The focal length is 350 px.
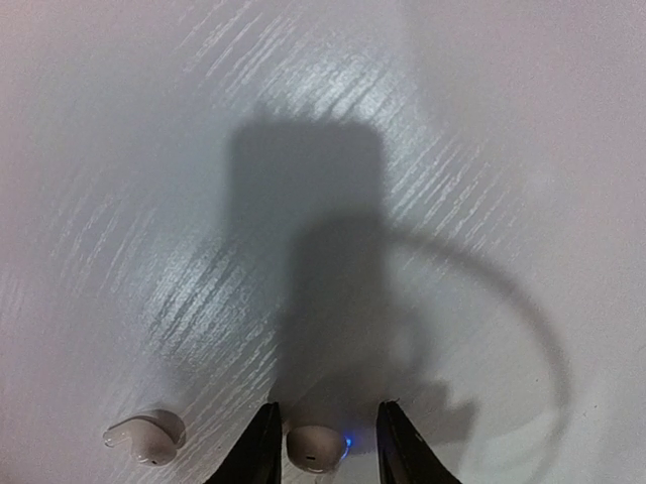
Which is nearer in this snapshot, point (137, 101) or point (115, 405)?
point (137, 101)

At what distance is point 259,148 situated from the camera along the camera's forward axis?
7.5 cm

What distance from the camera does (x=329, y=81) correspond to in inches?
2.82

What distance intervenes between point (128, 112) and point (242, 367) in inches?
2.90

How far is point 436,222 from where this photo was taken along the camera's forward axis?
0.261 feet

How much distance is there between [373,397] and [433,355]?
0.83 inches

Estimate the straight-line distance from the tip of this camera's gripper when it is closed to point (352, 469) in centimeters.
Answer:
2.7

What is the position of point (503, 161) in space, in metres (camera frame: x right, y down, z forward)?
(0.044, -0.020, 0.076)

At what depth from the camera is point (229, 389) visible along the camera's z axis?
0.091 meters

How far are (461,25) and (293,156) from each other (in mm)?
53

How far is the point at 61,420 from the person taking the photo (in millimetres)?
97

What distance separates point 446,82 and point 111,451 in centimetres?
16.7

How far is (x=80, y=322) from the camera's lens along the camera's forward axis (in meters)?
0.086

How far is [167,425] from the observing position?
9.4 centimetres

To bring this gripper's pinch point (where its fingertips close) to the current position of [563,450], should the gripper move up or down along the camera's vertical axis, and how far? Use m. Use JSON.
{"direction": "down", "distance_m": 0.037}

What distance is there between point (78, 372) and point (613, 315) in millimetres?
184

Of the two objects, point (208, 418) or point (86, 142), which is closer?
point (86, 142)

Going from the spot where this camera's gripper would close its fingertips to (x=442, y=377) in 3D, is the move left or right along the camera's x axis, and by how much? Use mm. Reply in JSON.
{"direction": "right", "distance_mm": 33}

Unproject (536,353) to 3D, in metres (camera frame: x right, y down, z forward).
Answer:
(0.066, 0.035, 0.090)

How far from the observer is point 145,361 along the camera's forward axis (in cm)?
8.9

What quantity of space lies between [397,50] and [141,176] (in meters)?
0.068

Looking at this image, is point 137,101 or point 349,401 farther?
point 349,401

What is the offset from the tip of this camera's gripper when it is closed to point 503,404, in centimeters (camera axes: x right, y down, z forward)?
(5.8, 0.1, 0.1)

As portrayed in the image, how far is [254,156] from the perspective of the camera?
76mm

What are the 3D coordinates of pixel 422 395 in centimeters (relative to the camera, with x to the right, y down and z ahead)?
(2.9, 4.6, 9.2)
